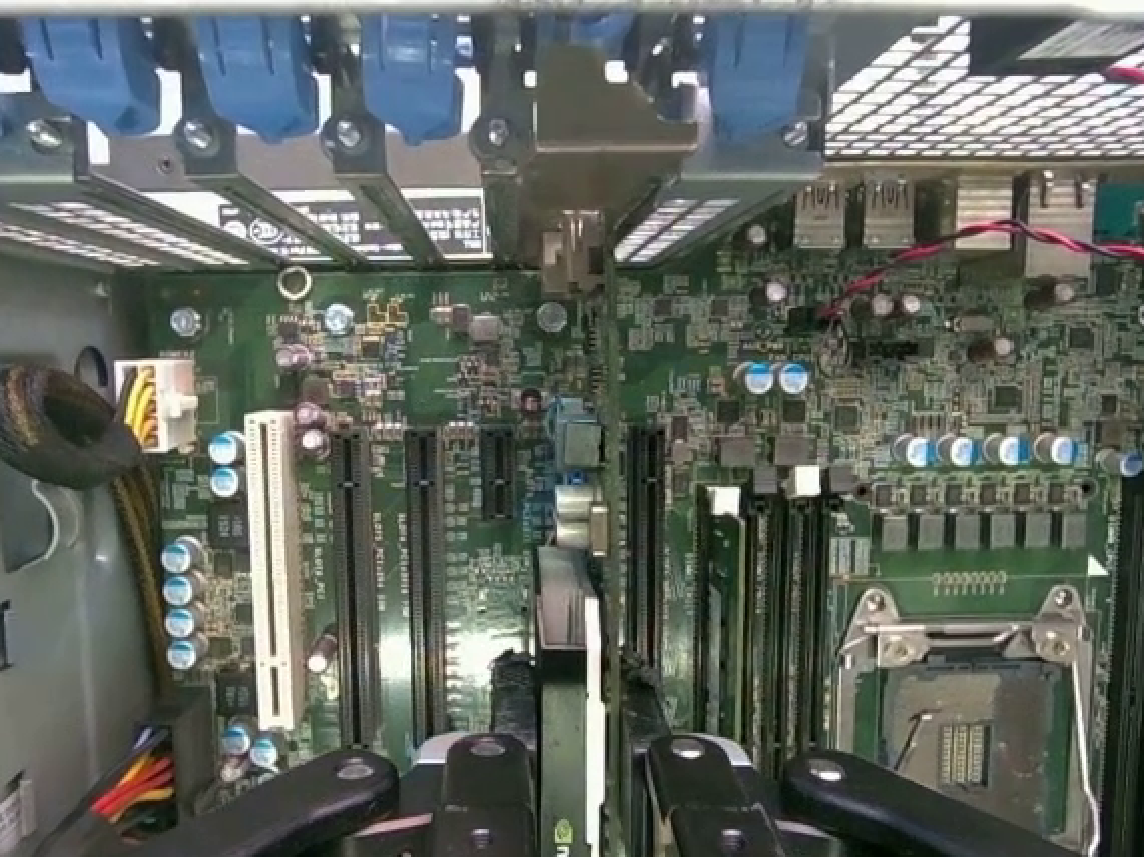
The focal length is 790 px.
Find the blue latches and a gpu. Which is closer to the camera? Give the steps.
Blue latches: pixel (249, 67), depth: about 9.2 cm
Gpu: pixel (569, 731), depth: about 12.6 cm
Compare the depths: 9.2 < 12.6
Closer: blue latches
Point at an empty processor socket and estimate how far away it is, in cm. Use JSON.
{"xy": [962, 701], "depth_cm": 22.9}
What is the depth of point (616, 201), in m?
0.135
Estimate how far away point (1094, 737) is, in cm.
23.2
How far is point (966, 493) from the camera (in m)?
0.224
